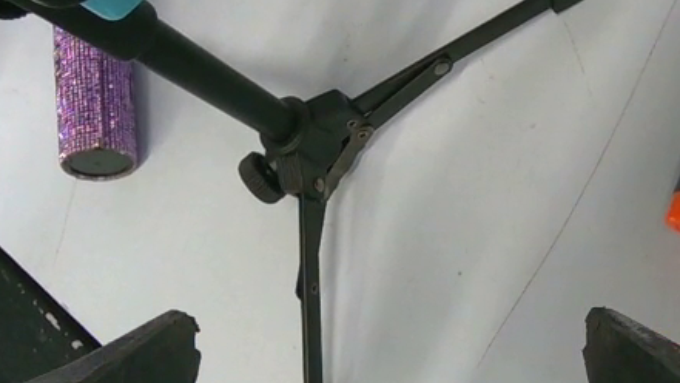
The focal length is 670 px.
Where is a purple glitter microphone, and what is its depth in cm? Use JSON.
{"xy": [94, 77], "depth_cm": 33.0}
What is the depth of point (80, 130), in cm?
32.1
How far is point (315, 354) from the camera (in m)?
0.258
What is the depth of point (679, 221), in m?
0.194
